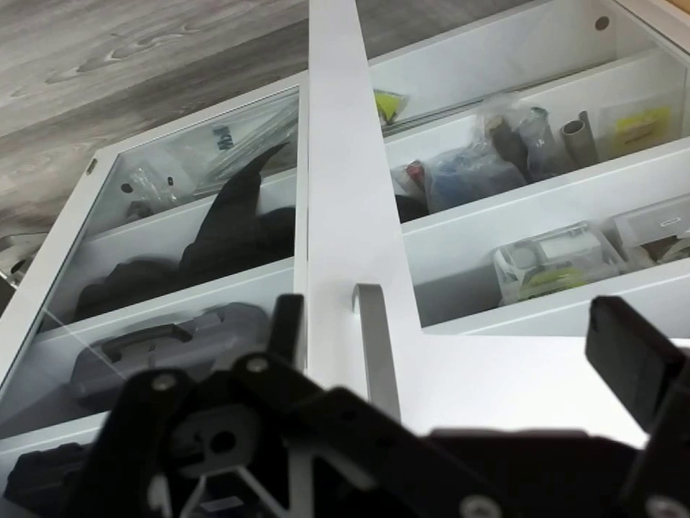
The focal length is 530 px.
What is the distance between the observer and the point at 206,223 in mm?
1033

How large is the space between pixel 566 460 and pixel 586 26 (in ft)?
4.151

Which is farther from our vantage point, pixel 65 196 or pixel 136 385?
pixel 65 196

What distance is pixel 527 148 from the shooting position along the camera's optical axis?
95.6 centimetres

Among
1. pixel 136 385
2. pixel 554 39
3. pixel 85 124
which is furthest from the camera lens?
pixel 85 124

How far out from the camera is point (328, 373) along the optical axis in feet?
0.902

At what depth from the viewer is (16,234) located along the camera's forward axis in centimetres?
160.8

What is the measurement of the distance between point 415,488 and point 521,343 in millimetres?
256

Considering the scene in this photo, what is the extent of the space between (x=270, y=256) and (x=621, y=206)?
1.841ft

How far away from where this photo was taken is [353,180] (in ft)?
1.339

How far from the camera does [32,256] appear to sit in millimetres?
1656

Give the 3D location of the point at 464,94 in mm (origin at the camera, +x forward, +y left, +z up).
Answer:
(1218, -277, 380)

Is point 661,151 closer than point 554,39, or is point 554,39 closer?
point 661,151

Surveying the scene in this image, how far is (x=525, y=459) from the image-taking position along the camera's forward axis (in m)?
0.090

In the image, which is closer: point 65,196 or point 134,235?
point 134,235

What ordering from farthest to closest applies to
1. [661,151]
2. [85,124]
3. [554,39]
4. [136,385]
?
[85,124]
[554,39]
[661,151]
[136,385]

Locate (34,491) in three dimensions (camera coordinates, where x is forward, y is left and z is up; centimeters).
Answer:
(69.9, 41.0, -30.7)

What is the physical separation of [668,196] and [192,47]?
3.469ft

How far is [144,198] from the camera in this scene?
131.8 centimetres

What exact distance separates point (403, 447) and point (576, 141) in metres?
1.018

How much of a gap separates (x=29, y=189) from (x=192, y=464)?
1.669m

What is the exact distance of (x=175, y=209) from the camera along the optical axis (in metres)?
1.077

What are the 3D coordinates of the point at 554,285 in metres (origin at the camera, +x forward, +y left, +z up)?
(0.733, -0.292, -0.037)
